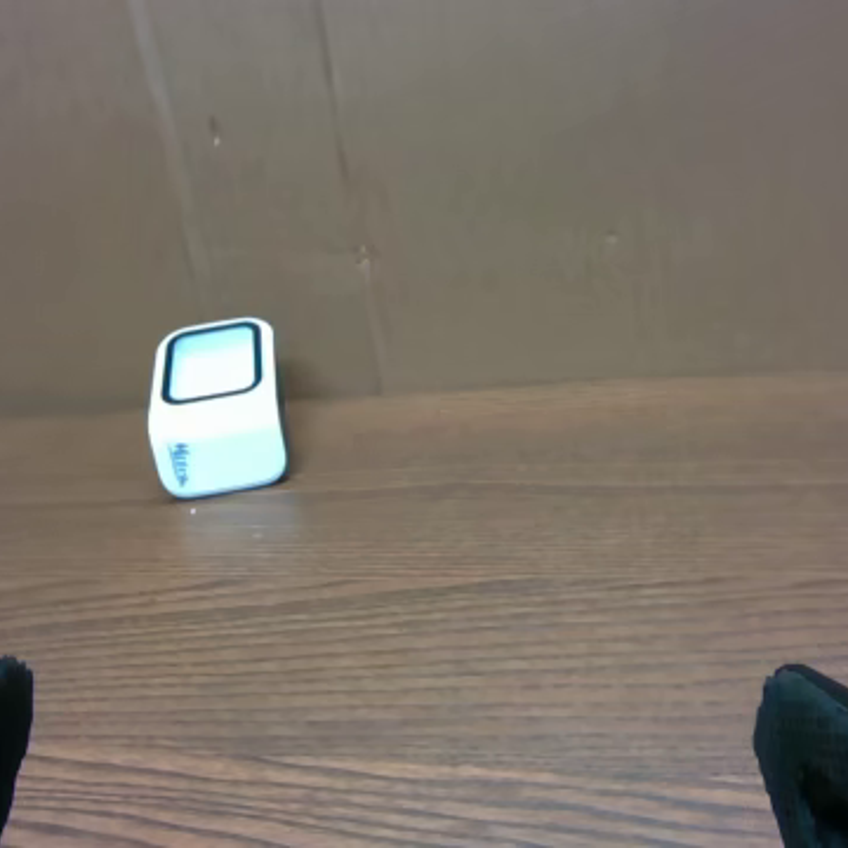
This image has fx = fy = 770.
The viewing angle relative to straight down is 64 degrees.
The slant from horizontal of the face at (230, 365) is 17 degrees.
